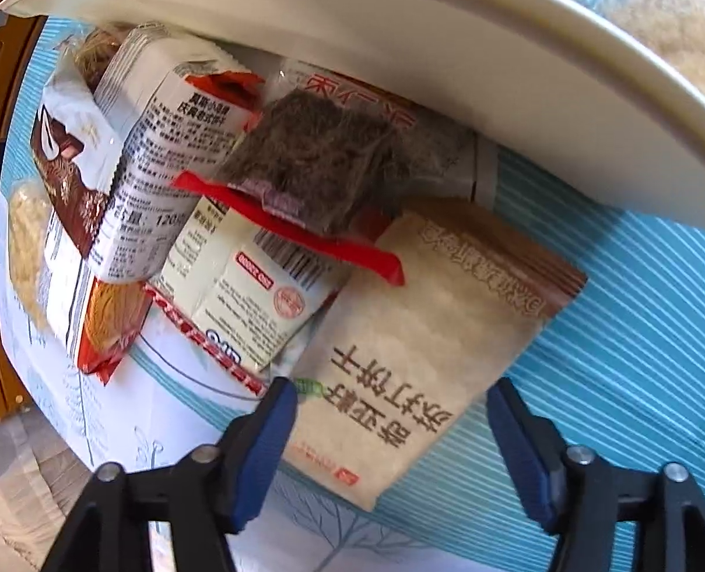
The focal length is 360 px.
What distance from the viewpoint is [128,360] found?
17.6cm

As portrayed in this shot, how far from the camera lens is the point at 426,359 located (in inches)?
4.32

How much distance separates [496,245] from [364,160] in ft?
0.151

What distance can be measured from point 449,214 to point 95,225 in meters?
0.123

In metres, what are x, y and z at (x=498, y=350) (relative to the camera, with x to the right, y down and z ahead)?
(0.046, 0.020, 0.104)

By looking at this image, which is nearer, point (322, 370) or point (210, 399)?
point (322, 370)

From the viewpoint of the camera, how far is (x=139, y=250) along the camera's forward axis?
11.5 cm

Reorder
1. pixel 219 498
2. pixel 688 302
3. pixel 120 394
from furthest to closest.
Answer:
1. pixel 120 394
2. pixel 688 302
3. pixel 219 498

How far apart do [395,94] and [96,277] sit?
5.00 inches

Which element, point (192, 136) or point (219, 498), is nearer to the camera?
point (219, 498)

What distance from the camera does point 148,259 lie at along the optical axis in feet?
0.398

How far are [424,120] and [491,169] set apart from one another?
0.087 feet

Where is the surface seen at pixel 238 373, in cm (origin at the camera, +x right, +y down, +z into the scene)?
(-4.5, 3.4, 13.1)

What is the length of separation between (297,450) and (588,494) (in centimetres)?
11.1

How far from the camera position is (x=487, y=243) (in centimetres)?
9.9

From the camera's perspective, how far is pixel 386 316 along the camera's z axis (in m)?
0.111

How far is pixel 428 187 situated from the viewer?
0.107 meters

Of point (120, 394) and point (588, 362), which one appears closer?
point (588, 362)

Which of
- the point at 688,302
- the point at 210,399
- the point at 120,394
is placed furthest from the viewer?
the point at 120,394

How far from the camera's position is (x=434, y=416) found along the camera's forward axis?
114mm

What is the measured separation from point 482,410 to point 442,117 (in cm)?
10.5

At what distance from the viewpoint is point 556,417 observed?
11.4 cm

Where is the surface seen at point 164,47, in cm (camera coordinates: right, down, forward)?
(-6.7, -8.1, 8.9)
